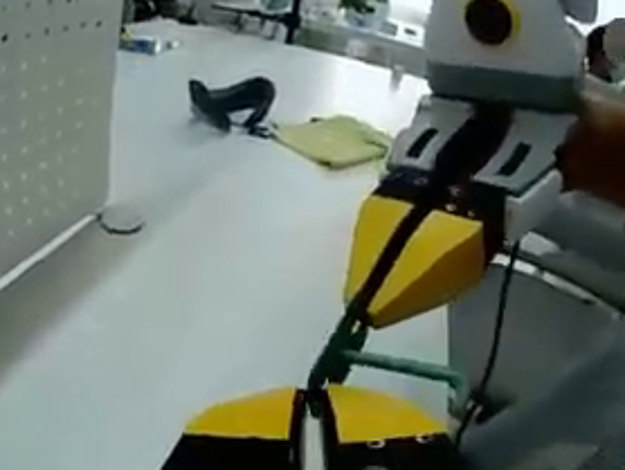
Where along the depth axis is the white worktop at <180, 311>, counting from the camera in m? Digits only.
0.436
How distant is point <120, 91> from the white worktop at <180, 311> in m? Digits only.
0.688
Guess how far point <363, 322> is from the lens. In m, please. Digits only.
0.150
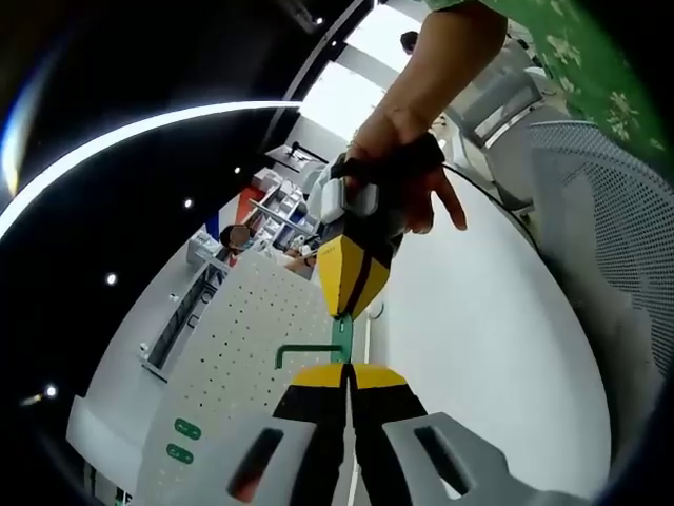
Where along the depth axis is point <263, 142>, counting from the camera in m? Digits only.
4.397
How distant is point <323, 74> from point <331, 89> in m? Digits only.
0.478
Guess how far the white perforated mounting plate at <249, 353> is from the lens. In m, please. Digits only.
0.355
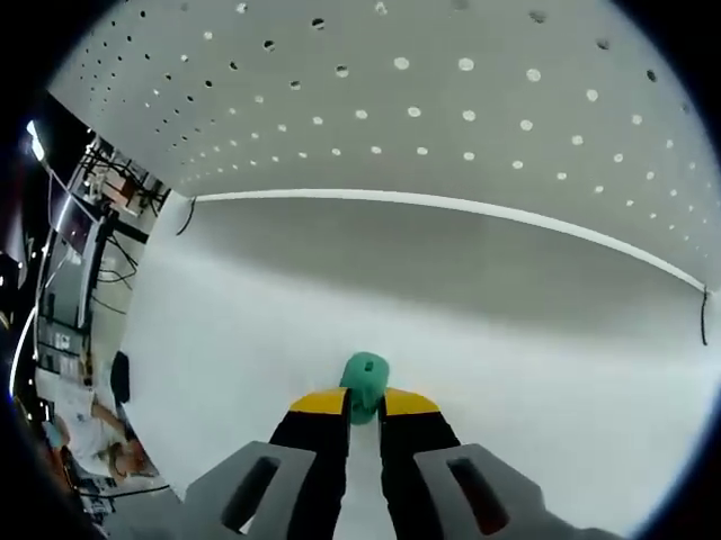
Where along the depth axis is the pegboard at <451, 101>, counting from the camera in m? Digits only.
0.073
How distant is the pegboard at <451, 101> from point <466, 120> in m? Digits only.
0.012
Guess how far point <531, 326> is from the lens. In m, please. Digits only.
0.110
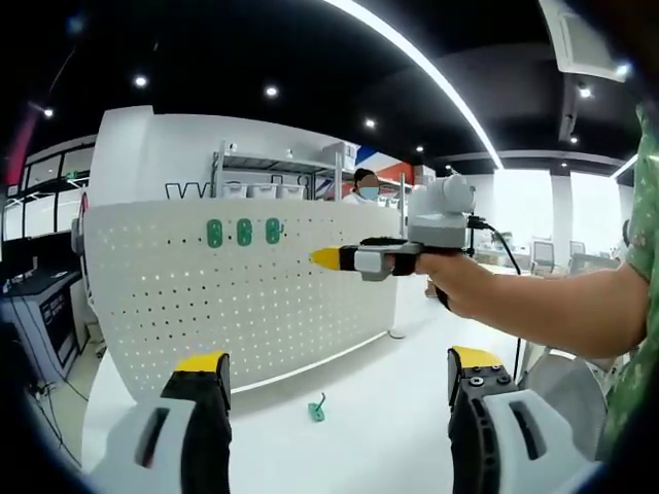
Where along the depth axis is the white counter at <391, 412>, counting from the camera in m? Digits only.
0.307
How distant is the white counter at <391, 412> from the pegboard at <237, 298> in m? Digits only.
0.344
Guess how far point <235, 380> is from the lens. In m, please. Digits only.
0.342
